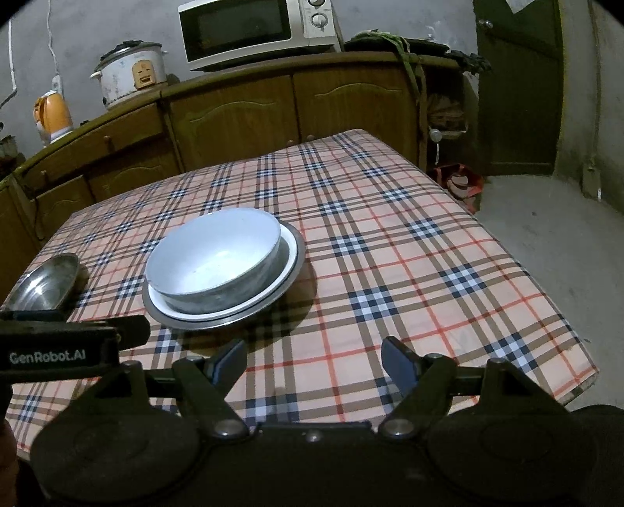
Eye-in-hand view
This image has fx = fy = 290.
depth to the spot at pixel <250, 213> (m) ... 0.292
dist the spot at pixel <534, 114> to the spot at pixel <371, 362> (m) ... 2.046
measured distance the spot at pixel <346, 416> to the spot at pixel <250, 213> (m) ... 0.212
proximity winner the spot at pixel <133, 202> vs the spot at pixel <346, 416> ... spot at pixel <346, 416>
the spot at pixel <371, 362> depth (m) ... 0.235
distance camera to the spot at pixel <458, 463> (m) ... 0.040
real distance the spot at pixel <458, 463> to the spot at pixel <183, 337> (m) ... 0.290
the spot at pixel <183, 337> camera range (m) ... 0.279
